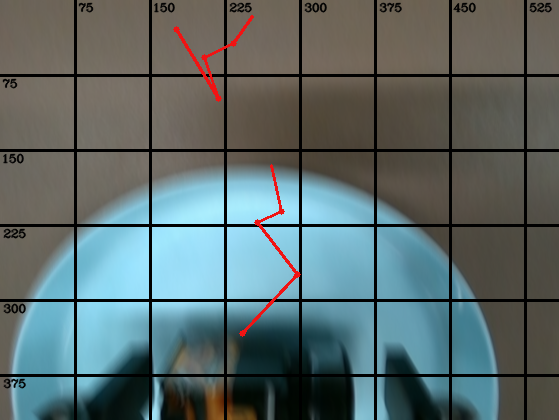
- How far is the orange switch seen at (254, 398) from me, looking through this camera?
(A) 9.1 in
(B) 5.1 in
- (B) 5.1 in
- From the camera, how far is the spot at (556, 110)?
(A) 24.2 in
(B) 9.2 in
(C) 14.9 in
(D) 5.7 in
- (D) 5.7 in
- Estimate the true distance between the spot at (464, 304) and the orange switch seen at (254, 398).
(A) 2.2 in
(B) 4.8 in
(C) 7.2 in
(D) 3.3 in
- (D) 3.3 in
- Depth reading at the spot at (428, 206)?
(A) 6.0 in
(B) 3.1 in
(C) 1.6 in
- (A) 6.0 in
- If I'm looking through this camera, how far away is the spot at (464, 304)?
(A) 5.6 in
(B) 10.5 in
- (A) 5.6 in
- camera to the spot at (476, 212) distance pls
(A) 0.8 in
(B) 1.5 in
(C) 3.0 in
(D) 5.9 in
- (D) 5.9 in
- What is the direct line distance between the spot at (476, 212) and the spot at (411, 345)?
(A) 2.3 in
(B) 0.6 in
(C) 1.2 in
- (A) 2.3 in
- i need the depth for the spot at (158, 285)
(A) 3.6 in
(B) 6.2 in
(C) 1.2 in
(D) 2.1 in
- (B) 6.2 in
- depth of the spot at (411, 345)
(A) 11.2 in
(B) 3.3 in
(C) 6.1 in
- (C) 6.1 in
